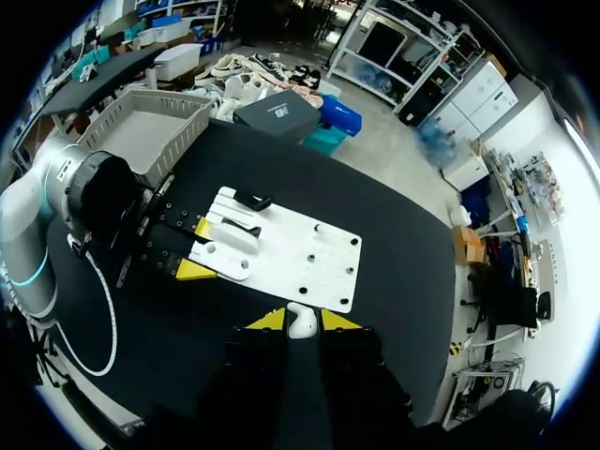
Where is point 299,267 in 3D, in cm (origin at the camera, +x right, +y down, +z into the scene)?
(-0.8, 5.6, 34.0)

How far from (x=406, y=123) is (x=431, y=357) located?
121.10 inches

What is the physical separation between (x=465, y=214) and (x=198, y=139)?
2553 millimetres

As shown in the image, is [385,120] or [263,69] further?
[385,120]

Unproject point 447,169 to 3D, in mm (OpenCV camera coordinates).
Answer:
(1932, -892, 2038)

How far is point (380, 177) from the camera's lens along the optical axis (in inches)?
66.04

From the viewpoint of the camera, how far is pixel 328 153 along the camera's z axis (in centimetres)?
126.3

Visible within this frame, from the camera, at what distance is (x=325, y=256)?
0.362 metres

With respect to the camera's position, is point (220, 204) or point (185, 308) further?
point (220, 204)

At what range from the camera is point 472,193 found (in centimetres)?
196.4

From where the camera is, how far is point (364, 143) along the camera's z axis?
180.3cm

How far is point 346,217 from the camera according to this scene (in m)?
0.418

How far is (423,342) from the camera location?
371 millimetres

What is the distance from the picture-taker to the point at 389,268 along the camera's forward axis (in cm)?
40.8

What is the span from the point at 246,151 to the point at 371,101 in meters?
2.844

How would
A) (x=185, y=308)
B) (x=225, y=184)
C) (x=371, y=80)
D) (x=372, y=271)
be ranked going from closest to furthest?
(x=185, y=308) → (x=225, y=184) → (x=372, y=271) → (x=371, y=80)

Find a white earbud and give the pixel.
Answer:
[302, 328]

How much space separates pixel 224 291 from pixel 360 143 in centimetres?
192.4
